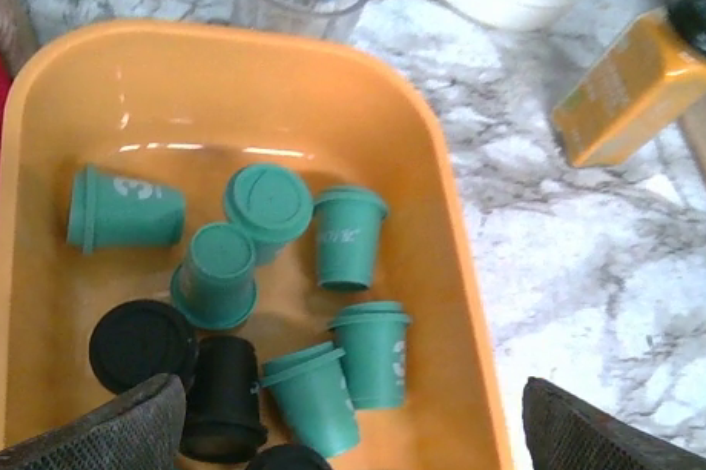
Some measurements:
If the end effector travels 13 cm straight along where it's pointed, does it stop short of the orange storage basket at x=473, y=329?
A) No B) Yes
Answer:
A) No
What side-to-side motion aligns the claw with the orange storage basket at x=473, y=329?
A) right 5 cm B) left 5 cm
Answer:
A) right 5 cm
